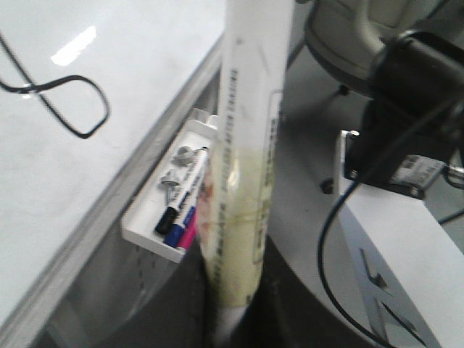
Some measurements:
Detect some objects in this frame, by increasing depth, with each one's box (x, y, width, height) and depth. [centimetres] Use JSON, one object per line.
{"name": "pink marker", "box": [177, 212, 20, 39], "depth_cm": 40.7}
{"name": "white tray", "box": [121, 116, 96, 147], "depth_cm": 41.9}
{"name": "silver metal knob", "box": [160, 169, 20, 36], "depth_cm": 44.8}

